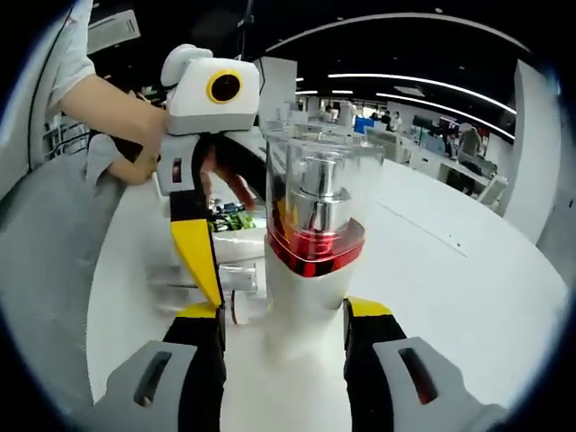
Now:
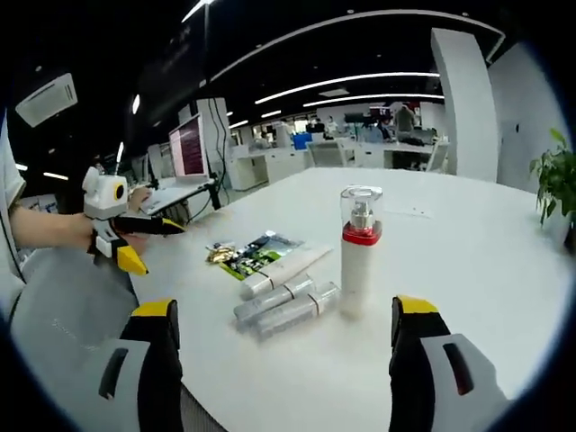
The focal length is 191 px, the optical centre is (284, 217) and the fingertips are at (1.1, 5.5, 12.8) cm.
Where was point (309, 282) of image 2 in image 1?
[245, 270]
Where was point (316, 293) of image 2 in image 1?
[245, 294]
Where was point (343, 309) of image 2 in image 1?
[268, 331]
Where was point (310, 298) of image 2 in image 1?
[231, 296]
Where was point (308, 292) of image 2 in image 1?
[235, 287]
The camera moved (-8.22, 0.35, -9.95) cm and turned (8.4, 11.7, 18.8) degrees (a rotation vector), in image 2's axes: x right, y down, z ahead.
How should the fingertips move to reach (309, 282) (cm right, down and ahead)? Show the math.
Match in image 1: (245, 270)
Lens distortion: small
Without the rotation = (245, 270) rotated by (-8.4, -11.7, -18.8) degrees = (226, 323)
Parallax in x = 226 - 309 = -83 px
Pixels from centre = 226 - 284 = -58 px
Depth = (focal length * move right - pixels from centre * move ahead) / parallax = (191 * (-8.22) - (-58) * (-9.95)) / (-83) = (-1570.02 - 577.1) / (-83) = -2147.12 / (-83) = 25.9 cm
Right of the camera: about 3.5 cm
Down from the camera: about 9.3 cm
From the fingertips = (right, down, depth) - fingertips = (3.5, 9.3, 25.9) - (1.1, 5.5, 12.8) = (2.4, 3.8, 13.1) cm
Would closing now pinch that exact spot? no
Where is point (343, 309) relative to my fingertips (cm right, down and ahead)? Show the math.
Match in image 1: (268, 331)
Lens distortion: significant, but it mostly cancels in the depth
Without the rotation = (268, 331) rotated by (-8.4, -11.7, -18.8) degrees = (273, 381)
Parallax in y = 381 - 309 = 72 px
Pixels from centre = 381 - 217 = 164 px
Depth = (focal length * move down - pixels from centre * move ahead) / parallax = (191 * 0.35 - 164 * (-9.95)) / 72 = (66.85 - (-1631.8)) / 72 = 1698.65 / 72 = 23.6 cm
Right of the camera: about 8.3 cm
Down from the camera: about 12.9 cm
From the fingertips = (right, down, depth) - fingertips = (8.3, 12.9, 23.6) - (1.1, 5.5, 12.8) = (7.2, 7.4, 10.8) cm
Would closing now pinch that exact spot? no
